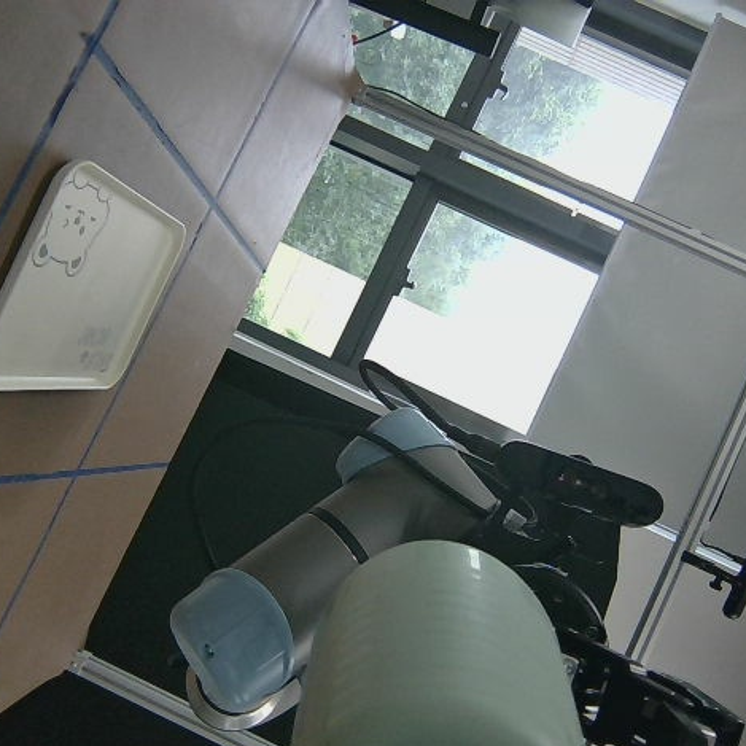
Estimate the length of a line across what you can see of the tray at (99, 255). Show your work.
Actual size ≈ 22.6 cm
Edge pixels: (33, 389), (131, 189)
Apparent size = √((131 − 33)² + (389 − 189)²) = 223 px
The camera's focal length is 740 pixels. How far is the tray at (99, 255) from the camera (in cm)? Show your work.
Distance from the camera = focal length × actual size / apparent size = 740 × 22.6 / 223 = 75.0 cm
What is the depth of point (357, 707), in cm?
13.4
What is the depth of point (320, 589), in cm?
43.0
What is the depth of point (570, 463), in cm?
39.0
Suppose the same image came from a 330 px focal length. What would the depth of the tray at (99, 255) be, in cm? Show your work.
Distance from the camera = focal length × actual size / apparent size = 330 × 22.6 / 223 = 33.4 cm
